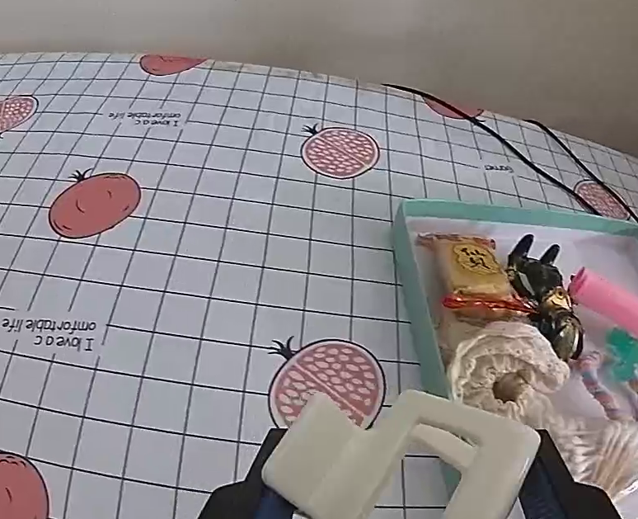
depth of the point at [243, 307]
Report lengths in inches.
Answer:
~12.0 inches
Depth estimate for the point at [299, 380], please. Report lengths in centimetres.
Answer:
~27.9 centimetres
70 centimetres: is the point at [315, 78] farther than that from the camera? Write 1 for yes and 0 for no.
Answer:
0
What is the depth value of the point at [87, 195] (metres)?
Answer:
~0.350 metres
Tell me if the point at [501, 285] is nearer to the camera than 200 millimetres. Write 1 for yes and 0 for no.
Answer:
0
